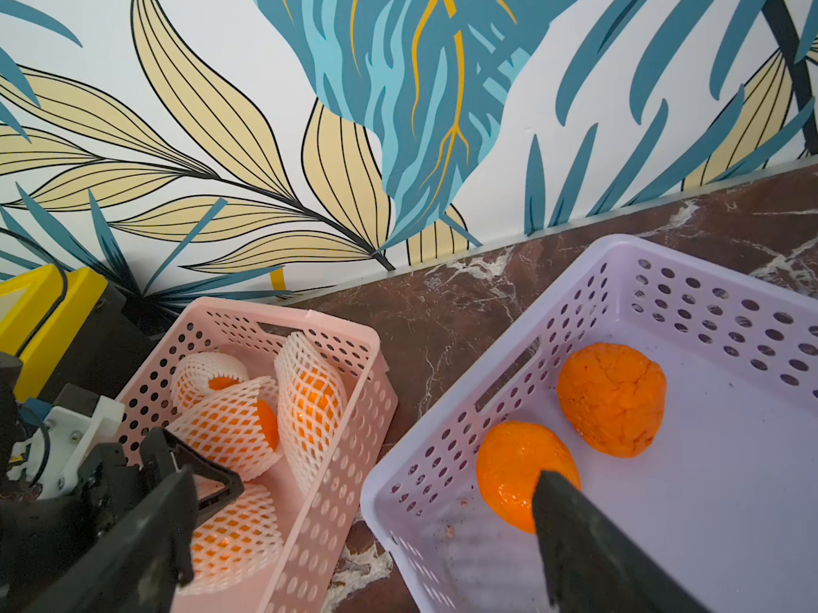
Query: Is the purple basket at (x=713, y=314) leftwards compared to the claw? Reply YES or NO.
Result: NO
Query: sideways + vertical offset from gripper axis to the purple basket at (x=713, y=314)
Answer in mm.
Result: 234 millimetres right; 51 millimetres down
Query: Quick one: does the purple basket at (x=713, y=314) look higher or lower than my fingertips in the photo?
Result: higher
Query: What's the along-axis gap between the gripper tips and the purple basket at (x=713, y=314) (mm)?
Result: approximately 158 millimetres
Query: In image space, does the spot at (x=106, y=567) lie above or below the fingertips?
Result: below
